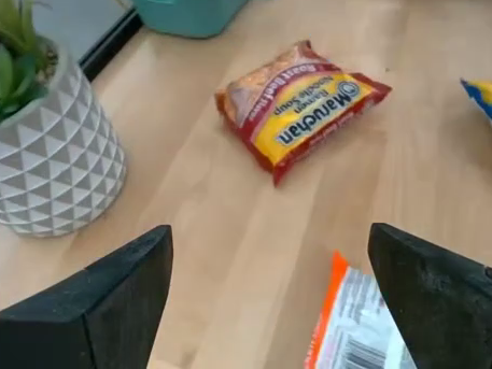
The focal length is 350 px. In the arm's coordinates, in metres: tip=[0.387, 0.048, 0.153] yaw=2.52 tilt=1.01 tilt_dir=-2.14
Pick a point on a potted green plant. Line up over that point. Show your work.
Potted green plant: pixel (6, 133)
Spot straight below the gripper: (281, 349)
Gap right in the picture ≈ -0.159 m
Gap up in the picture ≈ 0.098 m
Picture right, in the arm's axes = (cos(yaw), sin(yaw)) = (cos(2.52), sin(2.52)) = (-0.813, 0.582)
Picture up, in the arm's axes = (-sin(yaw), cos(yaw)) = (-0.582, -0.813)
Move = gap right × picture right + gap up × picture up = -0.159 × (-0.813, 0.582) + 0.098 × (-0.582, -0.813) = (0.072, -0.172) m
Target = tip + move = (0.387, 0.048) + (0.072, -0.172) = (0.459, -0.124) m
Distance to move = √(0.072² + (-0.172)²) = 0.186 m
Lined up before the move (within 0.02 m)? 0.186 ≥ 0.02, so no
